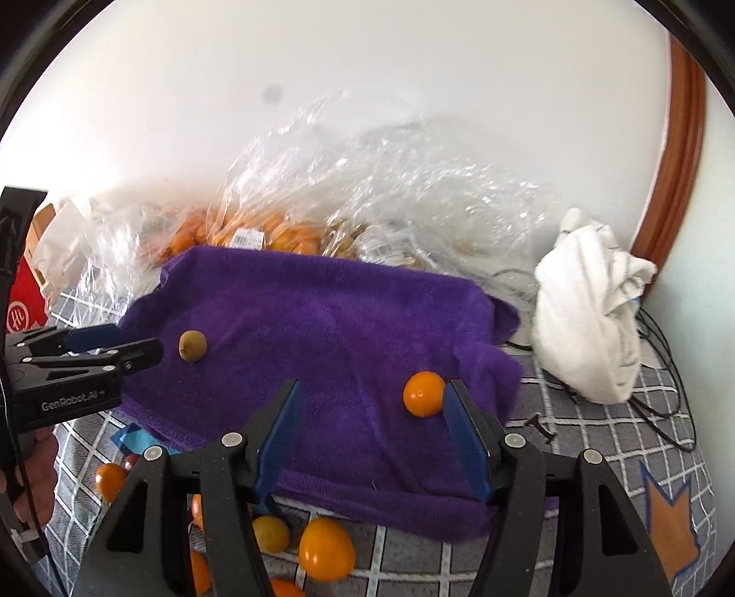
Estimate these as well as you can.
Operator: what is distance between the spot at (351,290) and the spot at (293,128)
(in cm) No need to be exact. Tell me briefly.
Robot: From the spot at (351,290) to the spot at (293,128) it is 21 cm.
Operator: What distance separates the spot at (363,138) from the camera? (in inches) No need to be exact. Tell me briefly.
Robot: The distance between the lens and the spot at (363,138) is 12 in.
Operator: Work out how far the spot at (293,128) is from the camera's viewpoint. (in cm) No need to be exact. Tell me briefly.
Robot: The distance from the camera to the spot at (293,128) is 27 cm.
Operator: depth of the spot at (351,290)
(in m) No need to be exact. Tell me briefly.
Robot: From where the picture was taken, the spot at (351,290) is about 0.28 m away.
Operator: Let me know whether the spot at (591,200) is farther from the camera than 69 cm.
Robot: no
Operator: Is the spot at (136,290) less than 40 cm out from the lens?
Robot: yes
